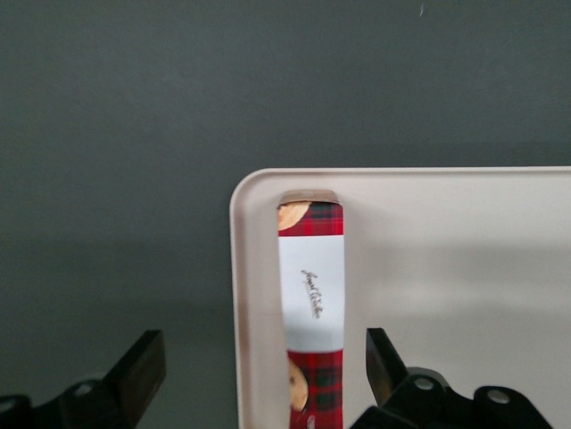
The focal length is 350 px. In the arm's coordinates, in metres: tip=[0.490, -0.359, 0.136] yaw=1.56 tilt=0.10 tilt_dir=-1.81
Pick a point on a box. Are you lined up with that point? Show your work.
Box: pixel (310, 303)
Going straight down, the gripper lands at: (287, 260)
Error right in the image ≈ 0.022 m
Error up in the image ≈ -0.002 m
Image right, in the arm's axes = (cos(yaw), sin(yaw)) = (cos(1.56), sin(1.56)) = (0.011, 1.000)
Image up, in the arm's axes = (-sin(yaw), cos(yaw)) = (-1.000, 0.011)
Move = error right · image right + error up · image up = 0.022 · (0.011, 1.000) + (-0.002) · (-1.000, 0.011) = (0.002, 0.022) m
New position = tip + move = (0.490, -0.359) + (0.002, 0.022) = (0.492, -0.337) m
Distance to move = √(0.002² + 0.022²) = 0.022 m
Lined up (within 0.02 m)? 0.022 ≥ 0.02, so no
